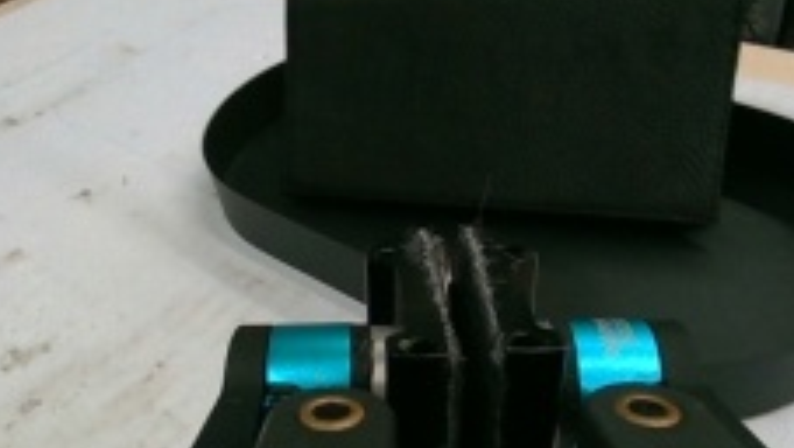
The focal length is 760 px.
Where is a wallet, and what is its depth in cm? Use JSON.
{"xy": [501, 89], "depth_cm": 30.5}
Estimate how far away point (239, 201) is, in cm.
32.0
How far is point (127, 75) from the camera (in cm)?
49.0
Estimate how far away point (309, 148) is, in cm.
34.1
